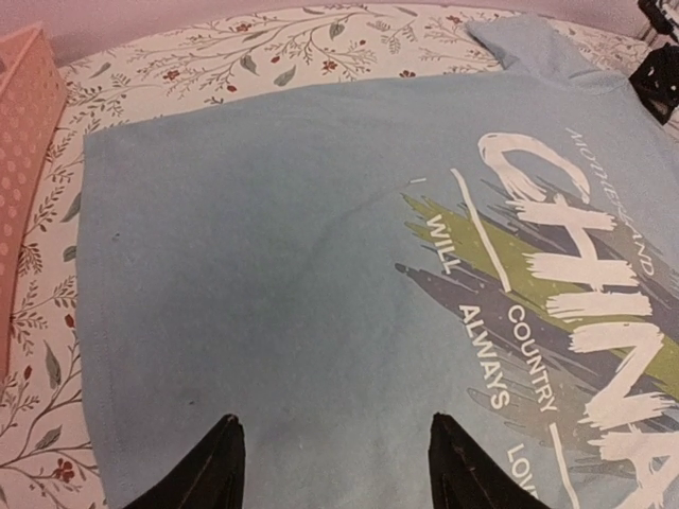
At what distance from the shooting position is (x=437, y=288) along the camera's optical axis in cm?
21.1

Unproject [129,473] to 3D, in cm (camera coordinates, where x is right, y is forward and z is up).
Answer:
(-11.6, 15.3, -12.6)

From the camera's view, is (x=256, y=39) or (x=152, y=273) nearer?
(x=152, y=273)

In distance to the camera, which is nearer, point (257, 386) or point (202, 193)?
point (257, 386)

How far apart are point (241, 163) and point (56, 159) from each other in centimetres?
16.9

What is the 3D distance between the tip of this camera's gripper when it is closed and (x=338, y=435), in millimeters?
93

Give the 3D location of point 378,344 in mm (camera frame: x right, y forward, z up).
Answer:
(23, 196, -53)

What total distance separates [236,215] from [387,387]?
0.138 meters

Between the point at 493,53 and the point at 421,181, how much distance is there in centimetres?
21.3

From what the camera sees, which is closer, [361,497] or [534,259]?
[361,497]

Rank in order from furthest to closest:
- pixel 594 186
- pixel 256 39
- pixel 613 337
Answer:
pixel 256 39, pixel 594 186, pixel 613 337

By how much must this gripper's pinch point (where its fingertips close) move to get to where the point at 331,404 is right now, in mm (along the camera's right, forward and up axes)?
(-3, 87, -31)

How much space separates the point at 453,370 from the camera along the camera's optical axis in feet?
0.628

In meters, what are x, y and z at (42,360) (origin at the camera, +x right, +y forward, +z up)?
(-0.189, 0.173, -0.071)

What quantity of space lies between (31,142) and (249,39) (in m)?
0.219

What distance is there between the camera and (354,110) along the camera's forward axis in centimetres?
26.7

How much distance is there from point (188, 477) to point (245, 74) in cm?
29.9

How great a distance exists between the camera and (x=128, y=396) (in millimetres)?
172

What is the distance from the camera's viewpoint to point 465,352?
196mm

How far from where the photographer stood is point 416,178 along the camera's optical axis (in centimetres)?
24.3

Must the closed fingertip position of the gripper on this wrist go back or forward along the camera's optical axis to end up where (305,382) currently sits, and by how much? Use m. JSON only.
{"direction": "forward", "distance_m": 0.091}

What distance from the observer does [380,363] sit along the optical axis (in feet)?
0.628

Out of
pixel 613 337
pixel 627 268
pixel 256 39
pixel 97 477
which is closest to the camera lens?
pixel 97 477

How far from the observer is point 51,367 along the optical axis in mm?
172

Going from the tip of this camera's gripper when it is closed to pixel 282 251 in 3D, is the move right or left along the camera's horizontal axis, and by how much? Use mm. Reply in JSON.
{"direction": "left", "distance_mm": 32}

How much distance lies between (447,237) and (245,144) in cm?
15.3

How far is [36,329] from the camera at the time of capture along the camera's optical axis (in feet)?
0.591
